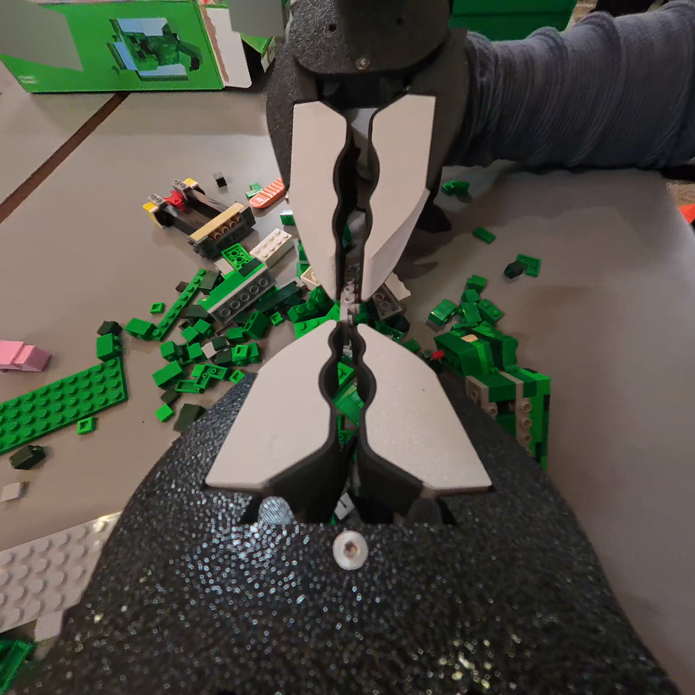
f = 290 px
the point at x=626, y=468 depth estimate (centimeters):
15.3
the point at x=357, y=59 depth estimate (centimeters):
13.0
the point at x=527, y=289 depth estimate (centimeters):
20.9
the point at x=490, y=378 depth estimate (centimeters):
14.0
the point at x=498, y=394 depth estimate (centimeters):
13.2
